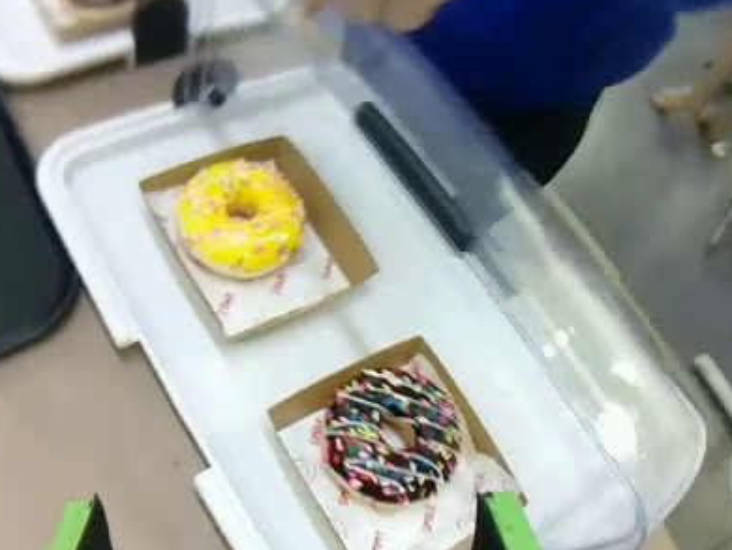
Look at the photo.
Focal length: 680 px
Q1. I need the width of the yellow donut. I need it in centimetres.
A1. It's about 9.1 centimeters across.

